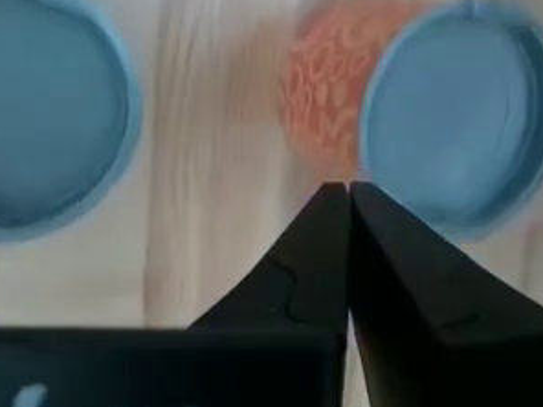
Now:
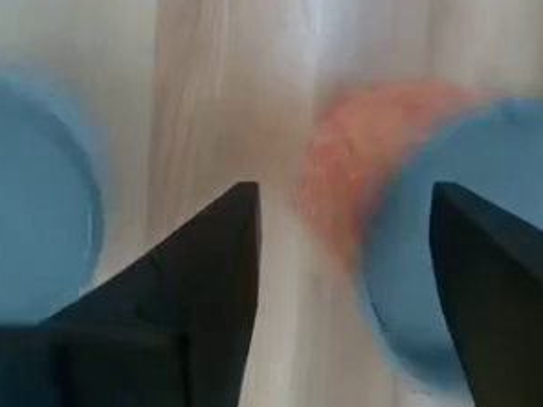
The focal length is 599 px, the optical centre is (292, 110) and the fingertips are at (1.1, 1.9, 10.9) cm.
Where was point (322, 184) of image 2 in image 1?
[303, 85]
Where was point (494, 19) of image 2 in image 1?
out of view
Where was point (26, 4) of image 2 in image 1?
out of view
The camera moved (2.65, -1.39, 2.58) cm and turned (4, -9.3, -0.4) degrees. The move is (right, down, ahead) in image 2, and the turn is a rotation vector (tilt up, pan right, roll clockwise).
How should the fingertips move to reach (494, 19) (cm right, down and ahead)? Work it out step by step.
Same point in image 1: out of view, so can't triangulate
Depth ≈ 17.2 cm
Right of the camera = (x - centre x) * depth / focal length = (494 - 292) * 17.2 / 599 = 5.8 cm
Down from the camera = (y - centre y) * depth / focal length = (19 - 110) * 17.2 / 599 = -2.6 cm
Offset = (right, down, depth) - fingertips = (5.8, -2.6, 17.2) - (1.1, 1.9, 10.9) = (4.7, -4.5, 6.3) cm
If I closed now, would that point be between the fingertips? no
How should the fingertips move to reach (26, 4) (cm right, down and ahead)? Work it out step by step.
Same point in image 1: out of view, so can't triangulate
Depth ≈ 14.5 cm
Right of the camera = (x - centre x) * depth / focal length = (26 - 292) * 14.5 / 599 = -6.4 cm
Down from the camera = (y - centre y) * depth / focal length = (4 - 110) * 14.5 / 599 = -2.6 cm
Offset = (right, down, depth) - fingertips = (-6.4, -2.6, 14.5) - (1.1, 1.9, 10.9) = (-7.5, -4.5, 3.6) cm
If I closed now, would that point be between the fingertips? no
